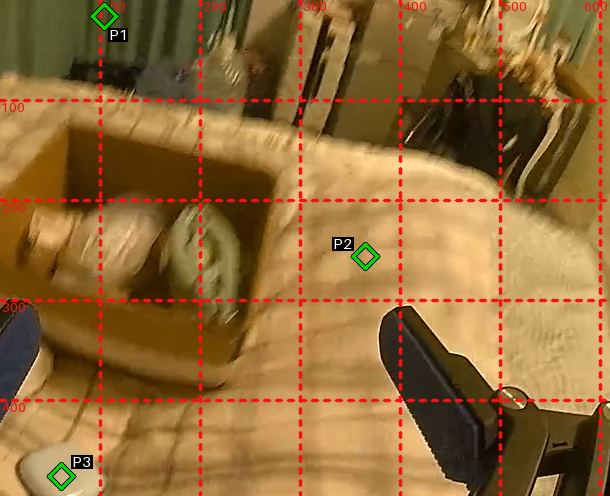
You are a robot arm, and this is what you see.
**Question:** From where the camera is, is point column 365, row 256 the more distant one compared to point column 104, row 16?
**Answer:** no

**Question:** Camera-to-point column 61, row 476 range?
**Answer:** 8.5 inches

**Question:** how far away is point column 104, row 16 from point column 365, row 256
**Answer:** 89.0 inches

